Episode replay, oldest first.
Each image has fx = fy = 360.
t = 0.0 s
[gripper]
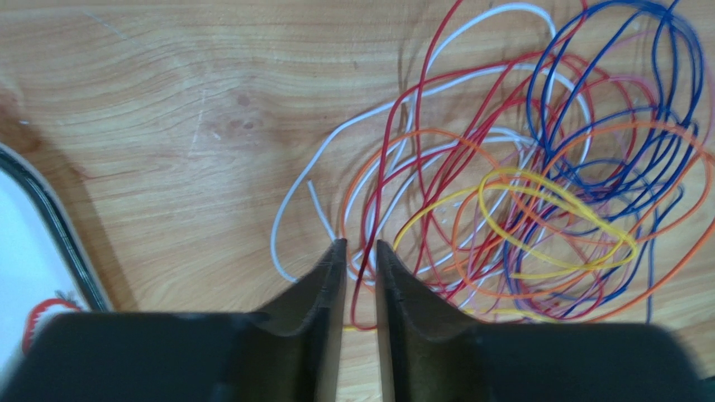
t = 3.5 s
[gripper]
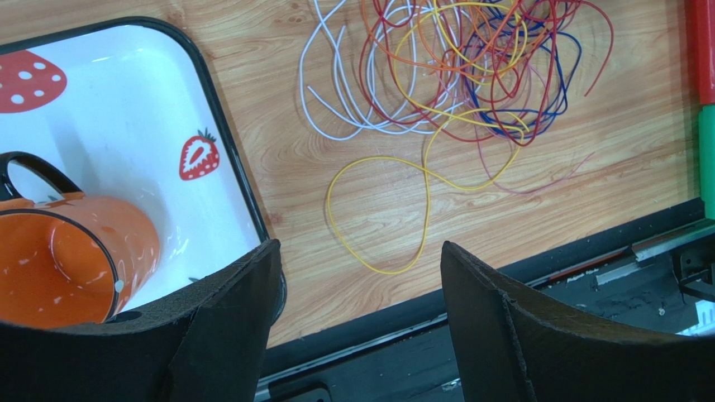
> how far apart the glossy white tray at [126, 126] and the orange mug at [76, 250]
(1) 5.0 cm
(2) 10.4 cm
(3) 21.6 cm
2
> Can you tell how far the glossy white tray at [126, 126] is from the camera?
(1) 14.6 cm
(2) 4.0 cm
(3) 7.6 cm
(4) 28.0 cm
4
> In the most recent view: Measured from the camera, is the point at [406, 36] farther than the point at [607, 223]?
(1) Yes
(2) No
2
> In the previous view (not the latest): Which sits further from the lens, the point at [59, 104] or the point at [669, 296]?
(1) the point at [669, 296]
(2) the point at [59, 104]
1
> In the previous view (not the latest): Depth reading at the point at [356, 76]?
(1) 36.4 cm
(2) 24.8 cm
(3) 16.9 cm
3
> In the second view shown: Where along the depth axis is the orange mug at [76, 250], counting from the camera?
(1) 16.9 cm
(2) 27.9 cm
2
